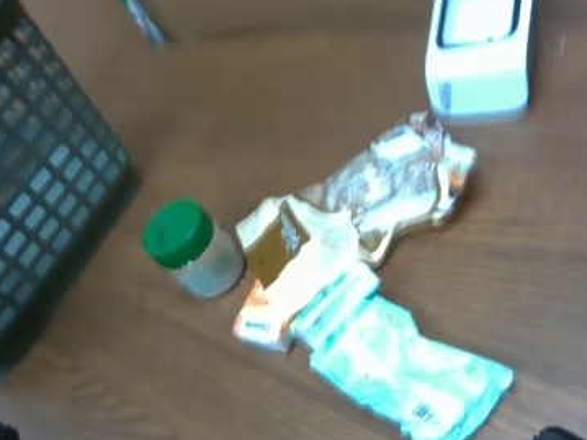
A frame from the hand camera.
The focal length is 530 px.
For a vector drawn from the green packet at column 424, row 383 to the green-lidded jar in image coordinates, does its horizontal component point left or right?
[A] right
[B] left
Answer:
B
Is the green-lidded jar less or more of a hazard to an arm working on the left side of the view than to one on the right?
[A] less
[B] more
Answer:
B
